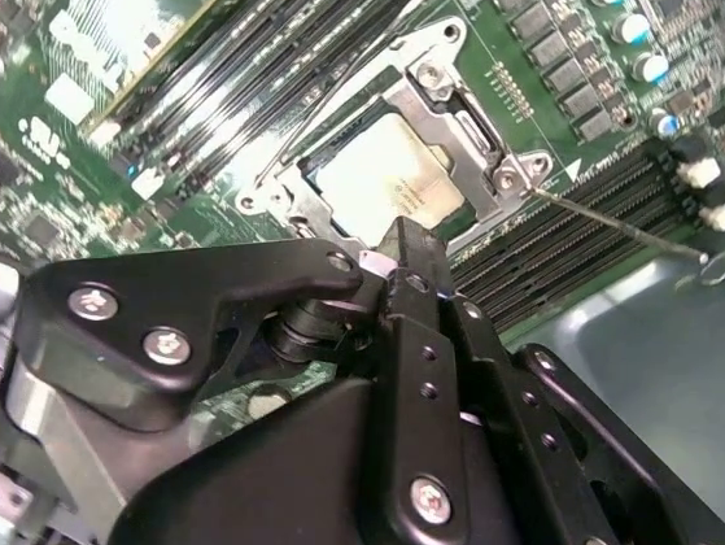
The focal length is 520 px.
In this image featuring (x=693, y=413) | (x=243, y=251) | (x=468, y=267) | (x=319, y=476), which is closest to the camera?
(x=319, y=476)

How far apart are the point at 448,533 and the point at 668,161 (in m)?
0.159

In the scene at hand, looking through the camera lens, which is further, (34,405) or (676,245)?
(676,245)

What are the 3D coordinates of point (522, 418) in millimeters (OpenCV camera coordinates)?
(27, 25, 87)

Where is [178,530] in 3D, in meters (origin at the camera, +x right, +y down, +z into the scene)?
(-0.019, 0.027, 0.054)

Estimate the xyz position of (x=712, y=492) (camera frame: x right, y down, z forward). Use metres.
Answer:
(0.093, 0.059, 0.132)

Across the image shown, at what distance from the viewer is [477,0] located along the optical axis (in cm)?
16.1

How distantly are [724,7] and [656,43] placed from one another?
2.1 cm

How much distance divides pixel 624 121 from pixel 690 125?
24mm

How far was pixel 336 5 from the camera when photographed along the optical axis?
16.2 centimetres

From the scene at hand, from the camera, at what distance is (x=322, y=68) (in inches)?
6.78

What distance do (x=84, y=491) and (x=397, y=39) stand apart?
0.487 ft

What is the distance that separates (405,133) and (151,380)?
0.132m

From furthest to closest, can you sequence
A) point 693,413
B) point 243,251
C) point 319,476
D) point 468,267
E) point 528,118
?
point 468,267 → point 528,118 → point 693,413 → point 243,251 → point 319,476

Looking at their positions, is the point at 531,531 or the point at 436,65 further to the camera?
the point at 436,65

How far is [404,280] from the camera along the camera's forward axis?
123 millimetres

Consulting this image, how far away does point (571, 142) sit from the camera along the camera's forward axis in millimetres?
182

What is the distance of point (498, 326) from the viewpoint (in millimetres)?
221

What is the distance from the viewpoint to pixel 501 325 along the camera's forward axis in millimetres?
221

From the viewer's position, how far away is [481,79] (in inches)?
6.80

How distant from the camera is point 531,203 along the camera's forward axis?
0.194m

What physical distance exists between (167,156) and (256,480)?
149mm

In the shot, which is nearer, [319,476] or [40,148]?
[319,476]
